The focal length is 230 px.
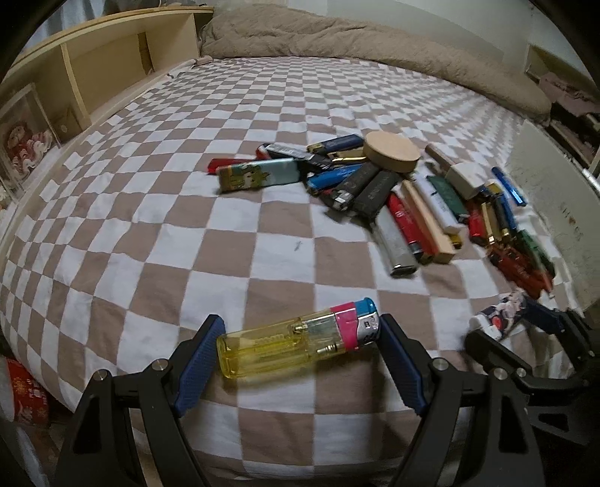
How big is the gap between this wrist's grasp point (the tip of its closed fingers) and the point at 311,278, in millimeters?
26

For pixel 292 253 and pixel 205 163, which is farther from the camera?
pixel 205 163

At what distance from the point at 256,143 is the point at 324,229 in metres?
0.157

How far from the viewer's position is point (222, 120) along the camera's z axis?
289 mm

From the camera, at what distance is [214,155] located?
0.745ft

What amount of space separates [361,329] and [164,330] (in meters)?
0.109

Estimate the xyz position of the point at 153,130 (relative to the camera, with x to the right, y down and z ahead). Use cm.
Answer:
(-23.0, -20.2, 27.2)

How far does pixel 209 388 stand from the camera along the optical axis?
10.0 centimetres

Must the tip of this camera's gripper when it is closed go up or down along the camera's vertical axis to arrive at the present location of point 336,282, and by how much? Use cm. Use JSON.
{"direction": "up", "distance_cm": 1.9}

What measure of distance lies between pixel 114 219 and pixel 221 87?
43.2 centimetres

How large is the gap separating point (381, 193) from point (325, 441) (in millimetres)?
178

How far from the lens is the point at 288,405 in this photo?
0.329 ft

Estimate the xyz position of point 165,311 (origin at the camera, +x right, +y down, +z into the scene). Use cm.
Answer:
(-7.9, 3.3, 12.0)

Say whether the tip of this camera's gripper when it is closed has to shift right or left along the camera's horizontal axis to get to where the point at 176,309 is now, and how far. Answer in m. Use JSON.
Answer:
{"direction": "left", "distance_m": 0.073}

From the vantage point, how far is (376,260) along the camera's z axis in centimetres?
15.2

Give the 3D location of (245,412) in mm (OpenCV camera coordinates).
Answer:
(-26, 79, 96)

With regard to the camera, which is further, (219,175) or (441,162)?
(441,162)

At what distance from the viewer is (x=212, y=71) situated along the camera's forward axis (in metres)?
0.515

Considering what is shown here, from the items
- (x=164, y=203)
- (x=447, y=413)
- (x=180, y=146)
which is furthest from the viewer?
(x=180, y=146)

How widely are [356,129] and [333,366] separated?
309mm

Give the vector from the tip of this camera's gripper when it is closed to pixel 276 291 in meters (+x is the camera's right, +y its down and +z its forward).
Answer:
(-0.012, -0.015, 0.004)

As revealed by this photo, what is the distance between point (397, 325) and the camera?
98mm

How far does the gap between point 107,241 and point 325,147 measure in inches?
9.47

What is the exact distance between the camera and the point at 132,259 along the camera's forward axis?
139 millimetres

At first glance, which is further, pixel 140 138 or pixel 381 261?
pixel 140 138

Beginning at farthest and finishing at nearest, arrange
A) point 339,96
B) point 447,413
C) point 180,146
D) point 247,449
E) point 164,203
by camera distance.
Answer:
point 339,96, point 180,146, point 164,203, point 247,449, point 447,413

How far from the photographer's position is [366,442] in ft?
0.293
